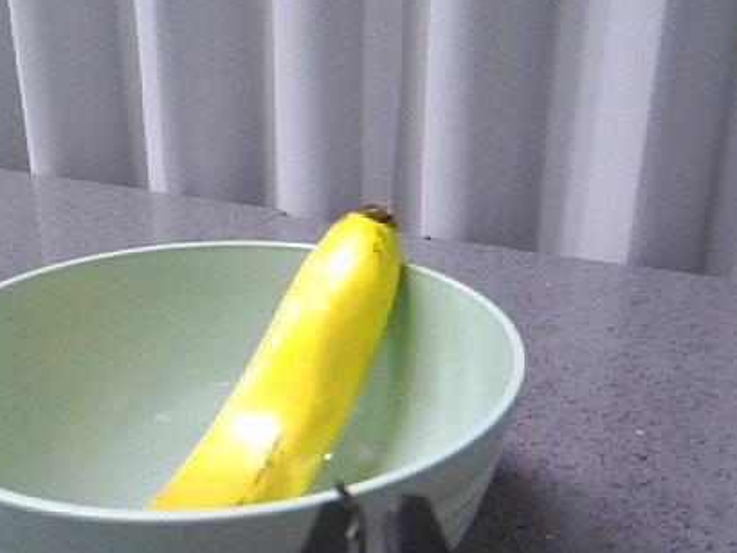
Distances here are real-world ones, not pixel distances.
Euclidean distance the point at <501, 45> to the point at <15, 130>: 47.5 cm
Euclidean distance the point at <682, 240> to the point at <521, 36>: 19.1 cm
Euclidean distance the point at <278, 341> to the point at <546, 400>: 18.1 cm
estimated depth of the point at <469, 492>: 23.9 cm
